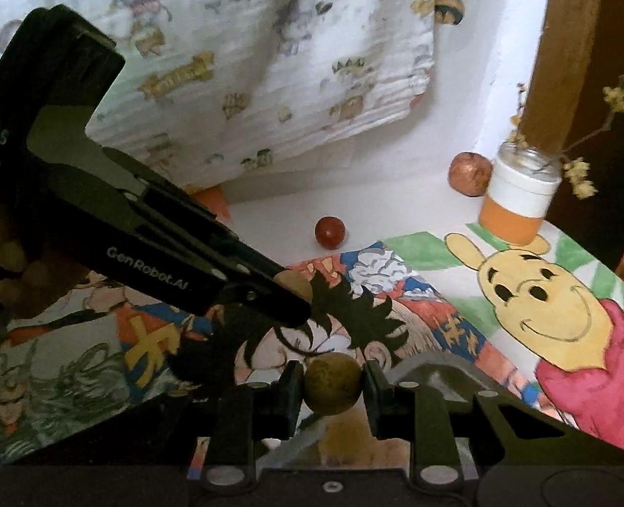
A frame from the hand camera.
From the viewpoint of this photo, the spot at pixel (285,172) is 0.435 metres away.
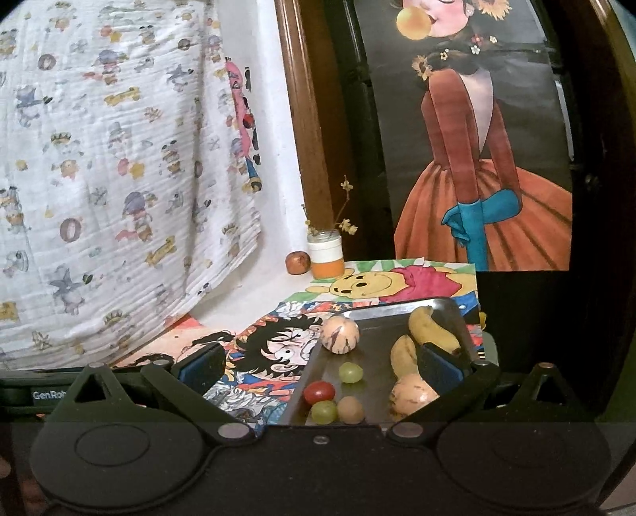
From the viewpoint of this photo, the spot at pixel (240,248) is 0.634 metres away.
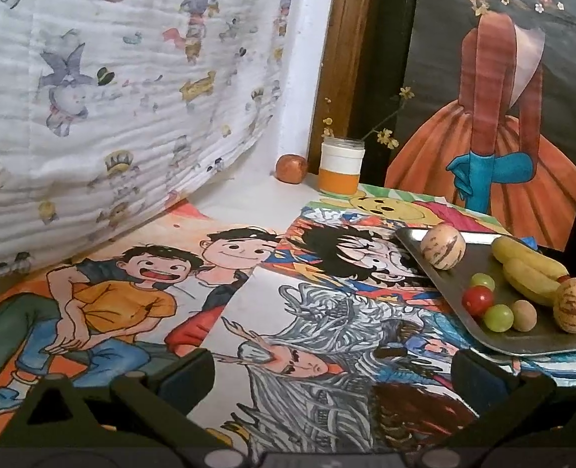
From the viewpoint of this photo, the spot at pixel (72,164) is 0.235 metres away.
